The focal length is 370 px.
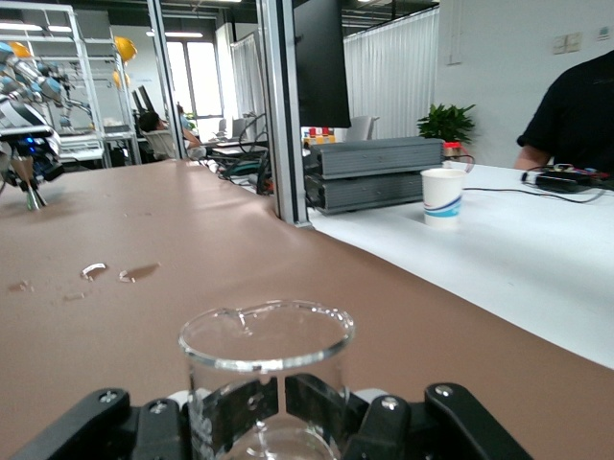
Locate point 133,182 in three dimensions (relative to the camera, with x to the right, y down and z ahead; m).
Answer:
(-0.542, -0.151, 1.142)

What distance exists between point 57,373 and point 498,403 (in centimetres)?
32.4

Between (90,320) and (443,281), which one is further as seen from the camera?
(443,281)

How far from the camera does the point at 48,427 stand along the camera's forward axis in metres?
0.088

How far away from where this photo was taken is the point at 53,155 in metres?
0.870

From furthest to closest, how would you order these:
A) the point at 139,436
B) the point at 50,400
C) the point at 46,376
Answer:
the point at 46,376
the point at 50,400
the point at 139,436

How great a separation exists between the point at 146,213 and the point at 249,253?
0.363 m

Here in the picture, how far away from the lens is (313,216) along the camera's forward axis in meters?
0.701

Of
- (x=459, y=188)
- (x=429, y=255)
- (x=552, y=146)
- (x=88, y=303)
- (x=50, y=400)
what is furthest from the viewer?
(x=552, y=146)

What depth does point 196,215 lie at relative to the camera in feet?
2.350

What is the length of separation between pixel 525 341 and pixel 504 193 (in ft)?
1.836

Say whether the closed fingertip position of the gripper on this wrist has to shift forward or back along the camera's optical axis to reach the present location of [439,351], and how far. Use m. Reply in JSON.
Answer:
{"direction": "forward", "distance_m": 0.122}

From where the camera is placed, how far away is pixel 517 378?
0.252 m

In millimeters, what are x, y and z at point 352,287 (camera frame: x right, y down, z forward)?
(46, 59, 397)

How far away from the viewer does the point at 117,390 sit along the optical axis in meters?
0.103

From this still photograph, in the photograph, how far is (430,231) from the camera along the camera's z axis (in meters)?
0.581

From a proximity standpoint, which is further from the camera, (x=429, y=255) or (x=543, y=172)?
(x=543, y=172)

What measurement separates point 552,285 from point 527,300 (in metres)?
0.051

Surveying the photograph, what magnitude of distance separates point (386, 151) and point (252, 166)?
592 mm

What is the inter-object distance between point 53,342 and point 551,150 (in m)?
1.311

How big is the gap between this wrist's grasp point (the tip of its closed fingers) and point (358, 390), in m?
0.110

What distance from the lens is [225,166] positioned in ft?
4.051

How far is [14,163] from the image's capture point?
80.0 cm

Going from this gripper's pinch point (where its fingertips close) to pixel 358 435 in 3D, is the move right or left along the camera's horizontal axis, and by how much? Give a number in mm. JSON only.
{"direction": "right", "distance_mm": 24}

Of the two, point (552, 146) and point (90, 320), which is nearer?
point (90, 320)

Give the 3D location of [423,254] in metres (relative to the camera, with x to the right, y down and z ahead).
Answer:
(0.153, 0.031, 0.495)

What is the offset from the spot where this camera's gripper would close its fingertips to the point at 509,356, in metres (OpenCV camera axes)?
(0.160, 0.034, 0.110)
